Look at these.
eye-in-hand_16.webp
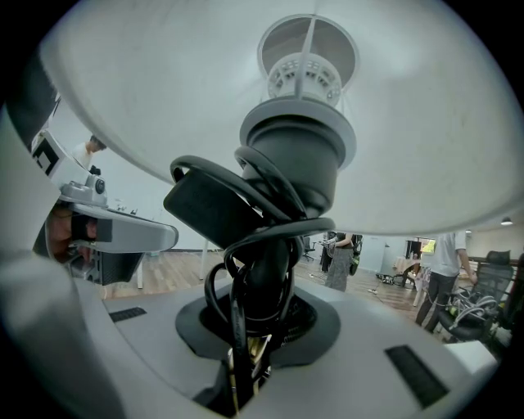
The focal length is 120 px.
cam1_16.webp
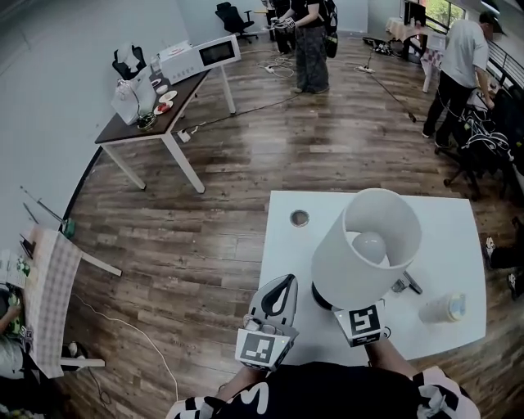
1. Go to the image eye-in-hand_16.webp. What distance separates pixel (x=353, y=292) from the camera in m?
Roughly 1.91m.
